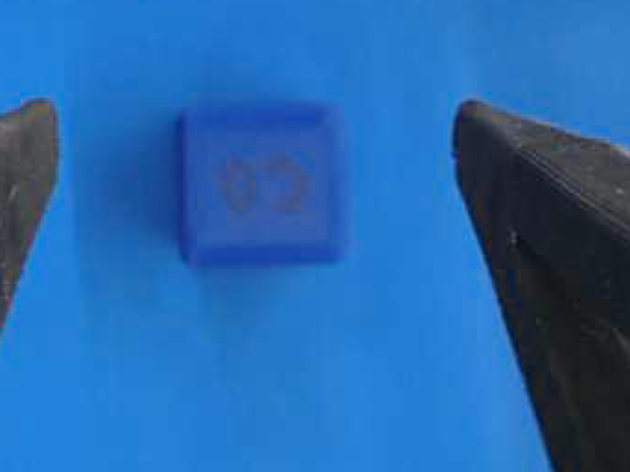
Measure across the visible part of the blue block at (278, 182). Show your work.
Actual span ≈ 3.9 cm
Endpoints: (182, 184), (344, 181)
Span in pixels = √((344 − 182)² + (184 − 181)²) = 162 px
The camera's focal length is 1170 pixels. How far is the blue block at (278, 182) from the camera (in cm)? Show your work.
Distance from the camera = focal length × actual span ÷ span in pixels = 1170 × 3.9 ÷ 162 = 28.2 cm
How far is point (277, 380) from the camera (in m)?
0.322
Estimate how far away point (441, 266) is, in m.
0.326
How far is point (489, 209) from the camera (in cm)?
15.1
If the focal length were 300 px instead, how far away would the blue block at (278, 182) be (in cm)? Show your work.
Distance from the camera = focal length × actual span ÷ span in pixels = 300 × 3.9 ÷ 162 = 7.2 cm
